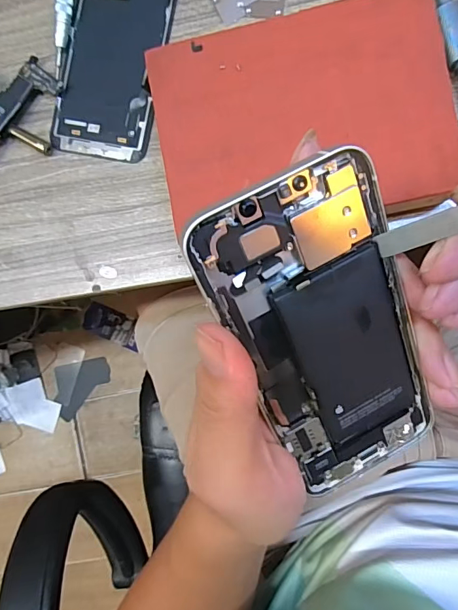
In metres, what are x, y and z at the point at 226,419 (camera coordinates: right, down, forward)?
(0.000, 0.041, 0.161)

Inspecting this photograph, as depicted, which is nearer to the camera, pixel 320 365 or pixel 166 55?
pixel 320 365

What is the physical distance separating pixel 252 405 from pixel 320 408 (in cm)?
4.1

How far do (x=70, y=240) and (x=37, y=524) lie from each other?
295 millimetres

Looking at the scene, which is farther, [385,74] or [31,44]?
[31,44]

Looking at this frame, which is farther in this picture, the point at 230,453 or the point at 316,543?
the point at 316,543

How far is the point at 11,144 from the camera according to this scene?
31.0cm

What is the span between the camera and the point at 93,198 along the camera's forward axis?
30.3 centimetres

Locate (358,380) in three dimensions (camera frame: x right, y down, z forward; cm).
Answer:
(5.5, 3.2, 18.8)

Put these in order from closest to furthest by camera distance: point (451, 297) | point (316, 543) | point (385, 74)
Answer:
point (451, 297), point (385, 74), point (316, 543)

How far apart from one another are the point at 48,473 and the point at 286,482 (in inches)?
43.75

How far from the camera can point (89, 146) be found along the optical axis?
0.301 m

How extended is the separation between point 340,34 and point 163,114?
106 millimetres

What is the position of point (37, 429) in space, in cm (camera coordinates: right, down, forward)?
(-45.8, 30.0, 111.3)

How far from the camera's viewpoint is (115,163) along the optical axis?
298mm

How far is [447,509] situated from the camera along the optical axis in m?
0.313

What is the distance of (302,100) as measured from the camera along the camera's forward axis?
9.53 inches

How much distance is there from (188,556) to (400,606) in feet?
0.414

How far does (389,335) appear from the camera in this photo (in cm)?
18.0

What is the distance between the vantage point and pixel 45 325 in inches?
43.56

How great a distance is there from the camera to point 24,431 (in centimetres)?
112.2

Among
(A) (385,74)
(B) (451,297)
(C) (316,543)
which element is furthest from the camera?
(C) (316,543)
